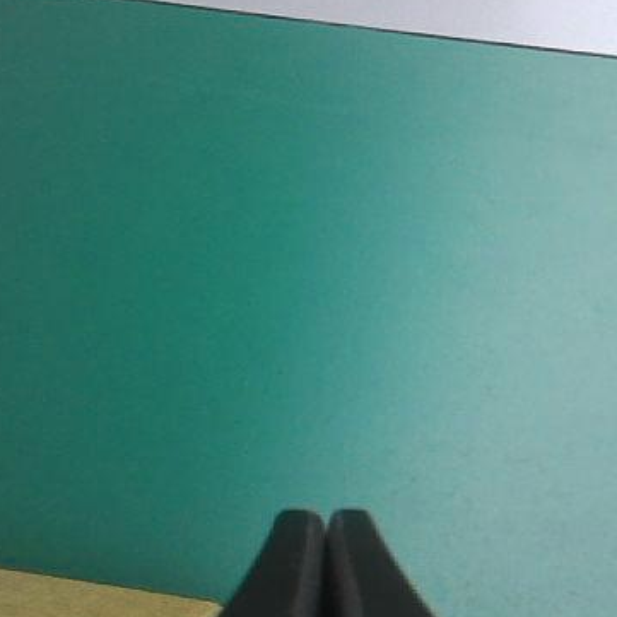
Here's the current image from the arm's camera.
Prompt: Left or right of the gripper: the teal-green cover at [135, 277]? Tell me briefly.
Response: In this image, the teal-green cover at [135, 277] sits on the gripper's left.

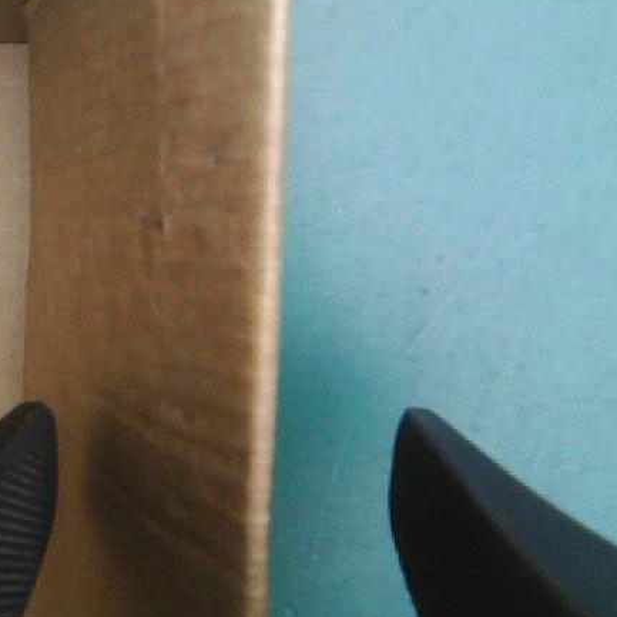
Prompt: Left or right of the gripper: the box at [7, 221]? Tell me briefly.
Response: In this image, the box at [7, 221] sits on the gripper's left.

